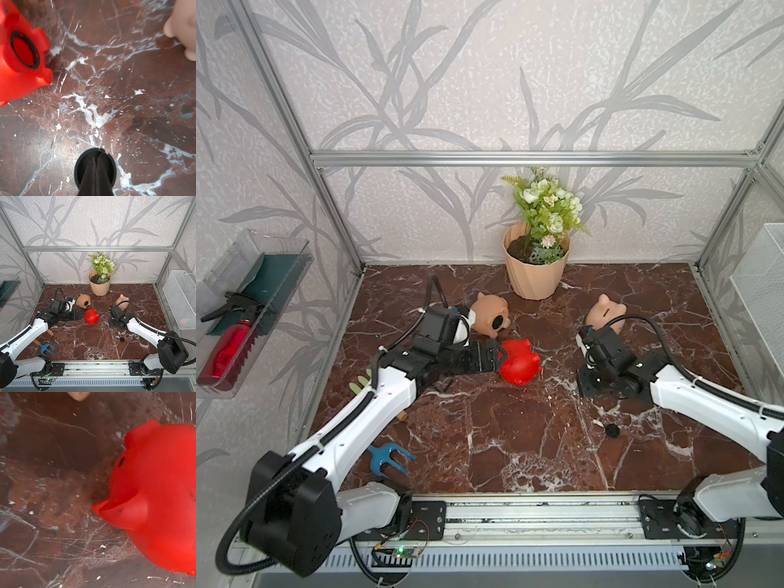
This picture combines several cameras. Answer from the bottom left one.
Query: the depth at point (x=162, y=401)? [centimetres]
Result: about 27.2 centimetres
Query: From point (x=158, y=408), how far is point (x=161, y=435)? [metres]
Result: about 0.109 metres
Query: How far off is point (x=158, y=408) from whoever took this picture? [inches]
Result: about 10.6 inches
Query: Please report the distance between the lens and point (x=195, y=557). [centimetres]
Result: about 16.6 centimetres
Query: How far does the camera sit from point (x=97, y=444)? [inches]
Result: about 9.9 inches
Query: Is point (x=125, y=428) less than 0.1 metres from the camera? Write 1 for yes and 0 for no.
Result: 0
